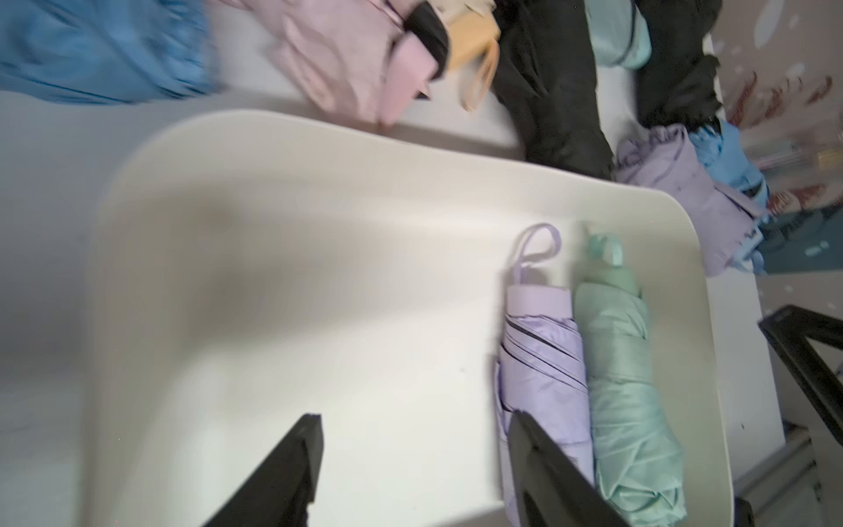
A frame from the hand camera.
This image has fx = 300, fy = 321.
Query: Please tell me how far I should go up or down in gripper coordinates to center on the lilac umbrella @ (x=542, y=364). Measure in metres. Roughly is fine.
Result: Down: 0.07m.
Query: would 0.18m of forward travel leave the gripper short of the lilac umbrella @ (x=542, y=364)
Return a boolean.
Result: False
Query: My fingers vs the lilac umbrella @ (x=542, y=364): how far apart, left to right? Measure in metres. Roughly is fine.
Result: Right: 0.09m.
